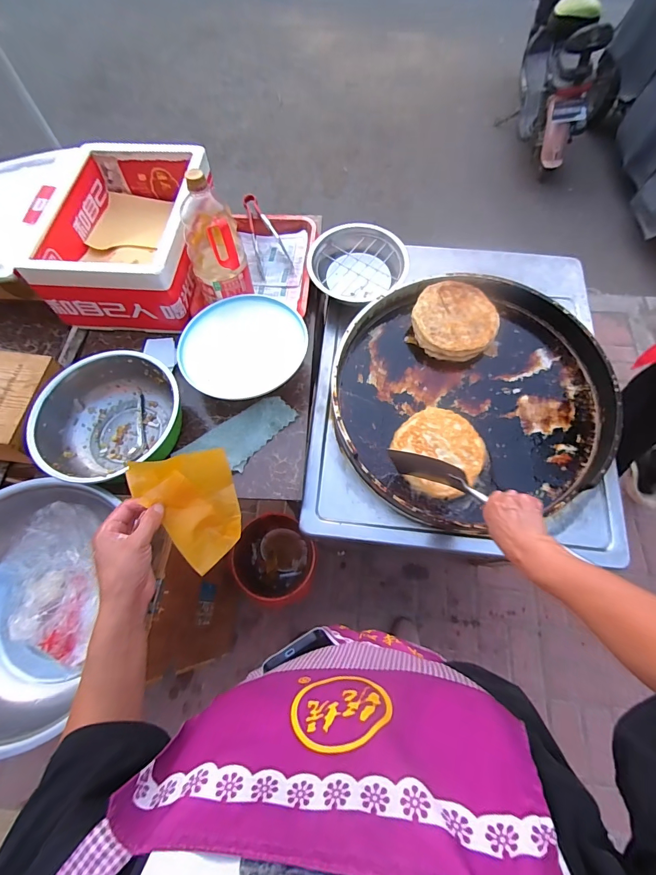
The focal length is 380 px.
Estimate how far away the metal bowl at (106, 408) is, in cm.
73.1
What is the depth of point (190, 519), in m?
0.445
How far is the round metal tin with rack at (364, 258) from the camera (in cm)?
91.4
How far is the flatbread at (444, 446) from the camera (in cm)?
73.0
